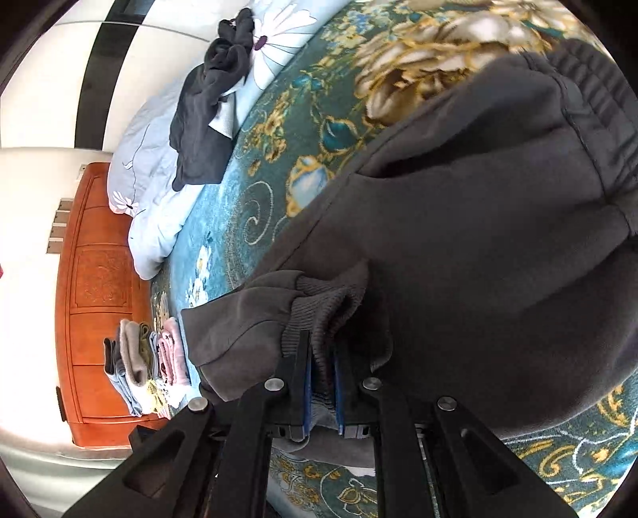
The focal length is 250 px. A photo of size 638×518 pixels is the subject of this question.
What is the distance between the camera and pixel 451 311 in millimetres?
105

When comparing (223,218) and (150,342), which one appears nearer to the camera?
(223,218)

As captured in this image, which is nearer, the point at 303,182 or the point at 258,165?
the point at 303,182

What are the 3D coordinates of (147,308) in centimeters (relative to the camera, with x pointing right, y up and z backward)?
(-87.5, -18.2, -103.2)

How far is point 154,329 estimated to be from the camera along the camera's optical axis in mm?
974

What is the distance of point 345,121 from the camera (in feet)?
0.63

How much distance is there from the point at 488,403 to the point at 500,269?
68 mm

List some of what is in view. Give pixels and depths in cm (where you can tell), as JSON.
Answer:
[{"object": "orange wooden headboard", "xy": [92, 287]}, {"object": "elastic waistband", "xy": [590, 100]}, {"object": "pale floral duvet", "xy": [160, 171], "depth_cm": 59.6}]

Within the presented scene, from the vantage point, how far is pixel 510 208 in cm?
8.2

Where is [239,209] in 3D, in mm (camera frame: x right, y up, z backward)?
(-112, 91, -332)

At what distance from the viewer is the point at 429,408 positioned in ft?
0.21

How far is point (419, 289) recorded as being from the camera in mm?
115

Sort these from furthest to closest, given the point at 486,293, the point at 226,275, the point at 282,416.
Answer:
the point at 226,275 > the point at 486,293 > the point at 282,416

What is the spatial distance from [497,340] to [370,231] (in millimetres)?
86

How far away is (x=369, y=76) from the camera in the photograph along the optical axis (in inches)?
6.69

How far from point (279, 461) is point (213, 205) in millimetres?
436

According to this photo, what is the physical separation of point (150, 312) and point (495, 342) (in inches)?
53.08

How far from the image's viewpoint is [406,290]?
0.12 metres
